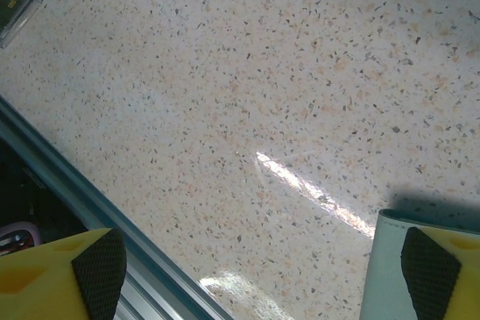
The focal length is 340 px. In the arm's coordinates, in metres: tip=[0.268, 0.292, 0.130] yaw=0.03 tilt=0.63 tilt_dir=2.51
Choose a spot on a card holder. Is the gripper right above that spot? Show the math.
Card holder: at (386, 273)
Spot straight below the gripper: (369, 160)
Gap right in the picture ~ 0.013 m
Gap up in the picture ~ -0.056 m
Picture right, in the arm's axes = (cos(yaw), sin(yaw)) = (cos(0.03), sin(0.03)) = (1.000, 0.030)
Picture up, in the arm's axes = (-sin(yaw), cos(yaw)) = (-0.030, 1.000)
Move = gap right * picture right + gap up * picture up = 0.013 * (1.000, 0.030) + (-0.056) * (-0.030, 1.000) = (0.015, -0.056) m
Goal = tip + move = (0.268, 0.292) + (0.015, -0.056) = (0.283, 0.236) m
Distance to move = sqrt(0.015**2 + (-0.056)**2) = 0.058 m
Lined up (within 0.02 m)? 0.058 >= 0.02, so no
